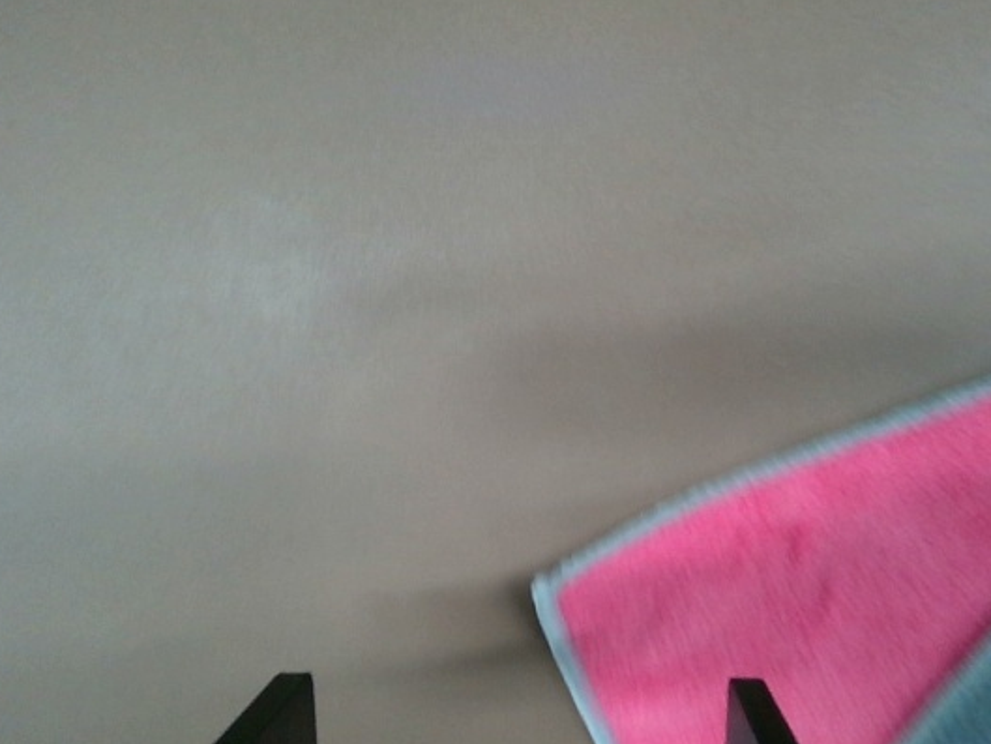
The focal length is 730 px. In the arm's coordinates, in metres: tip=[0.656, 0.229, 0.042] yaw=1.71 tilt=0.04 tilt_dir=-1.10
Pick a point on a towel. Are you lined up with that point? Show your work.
Towel: pixel (853, 580)
Going straight down, the gripper lands at: (541, 631)
Gap right in the image ≈ 0.086 m
Gap up in the image ≈ 0.013 m
Image right, in the arm's axes = (cos(yaw), sin(yaw)) = (cos(1.71), sin(1.71)) = (-0.139, 0.990)
Image up, in the arm's axes = (-sin(yaw), cos(yaw)) = (-0.990, -0.139)
Move = gap right × image right + gap up × image up = 0.086 × (-0.139, 0.990) + 0.013 × (-0.990, -0.139) = (-0.025, 0.083) m
Target = tip + move = (0.656, 0.229) + (-0.025, 0.083) = (0.631, 0.312) m
Distance to move = √((-0.025)² + 0.083²) = 0.087 m
Lined up (within 0.02 m)? 0.087 ≥ 0.02, so no
